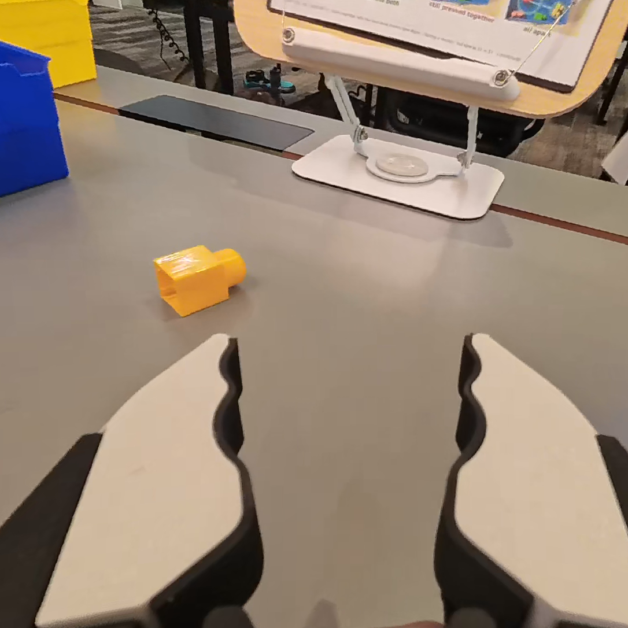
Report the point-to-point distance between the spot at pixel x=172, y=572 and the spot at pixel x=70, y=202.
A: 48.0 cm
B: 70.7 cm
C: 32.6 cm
A: 48.0 cm

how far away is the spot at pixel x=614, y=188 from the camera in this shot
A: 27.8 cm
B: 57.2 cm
B: 57.2 cm

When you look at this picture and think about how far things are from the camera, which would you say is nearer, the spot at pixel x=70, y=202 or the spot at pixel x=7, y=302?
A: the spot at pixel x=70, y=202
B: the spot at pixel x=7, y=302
B: the spot at pixel x=7, y=302

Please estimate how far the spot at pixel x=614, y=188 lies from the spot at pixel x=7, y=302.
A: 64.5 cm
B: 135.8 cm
A: 64.5 cm

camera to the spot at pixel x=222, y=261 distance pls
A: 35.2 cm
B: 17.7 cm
A: 35.2 cm

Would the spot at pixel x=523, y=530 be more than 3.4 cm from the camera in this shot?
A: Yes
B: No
A: Yes

